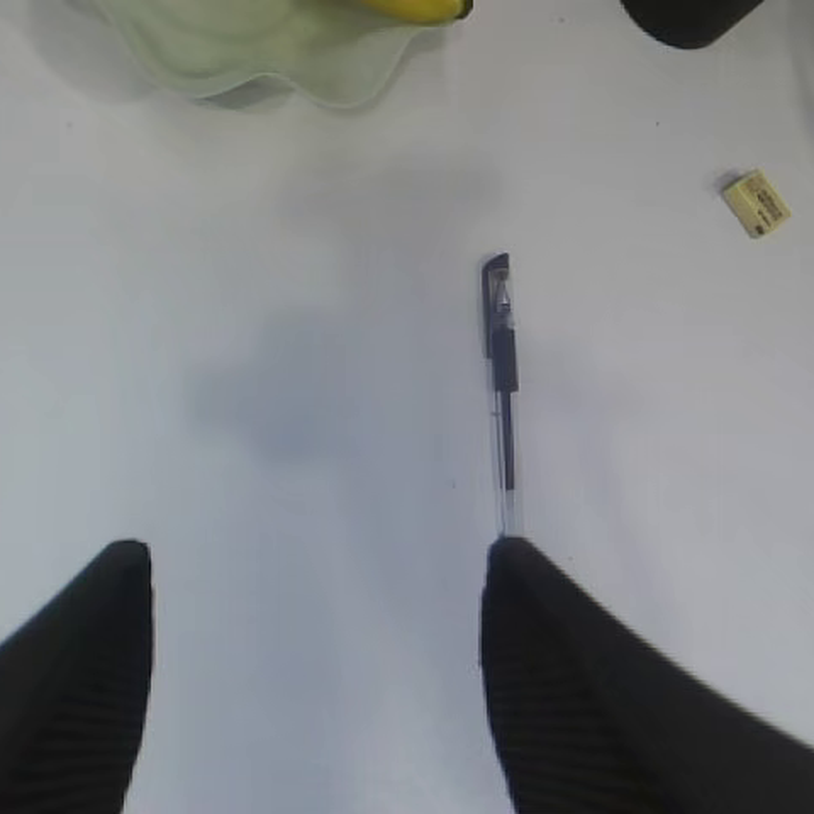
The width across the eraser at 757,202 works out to 1.0 in.
